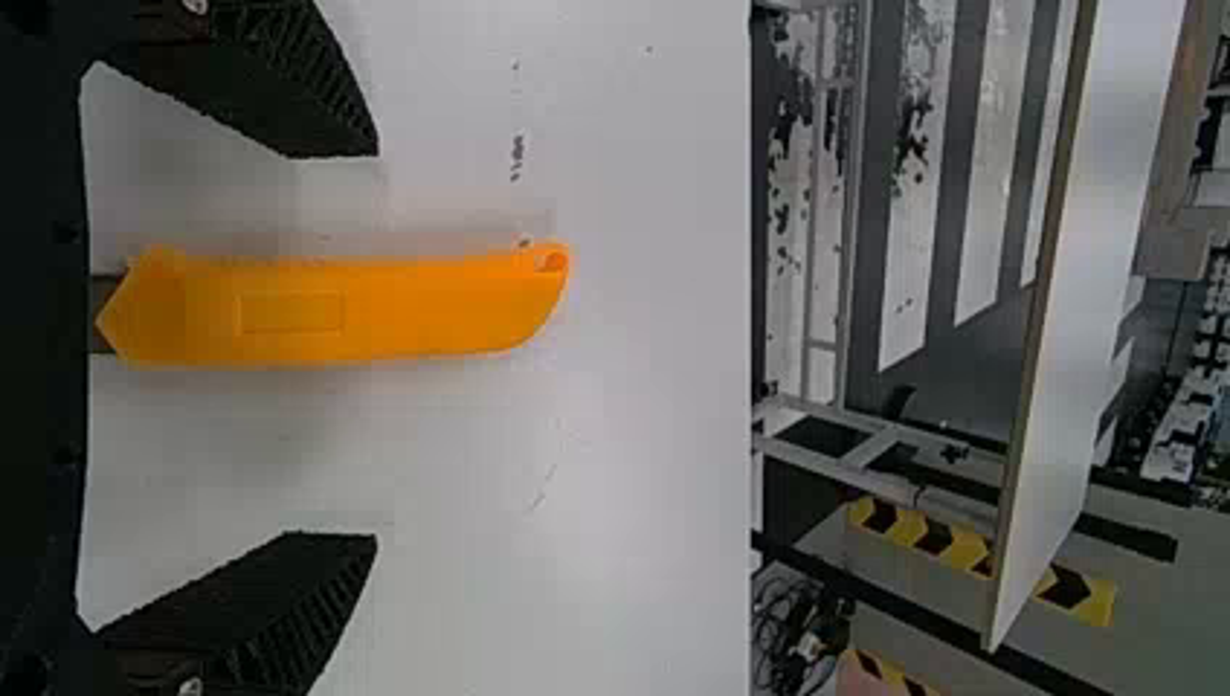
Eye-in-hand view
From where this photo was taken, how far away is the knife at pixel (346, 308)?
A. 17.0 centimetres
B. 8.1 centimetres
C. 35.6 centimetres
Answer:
A
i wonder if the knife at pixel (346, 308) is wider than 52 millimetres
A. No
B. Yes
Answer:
A
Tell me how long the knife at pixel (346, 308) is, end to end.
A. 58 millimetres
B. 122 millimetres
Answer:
B
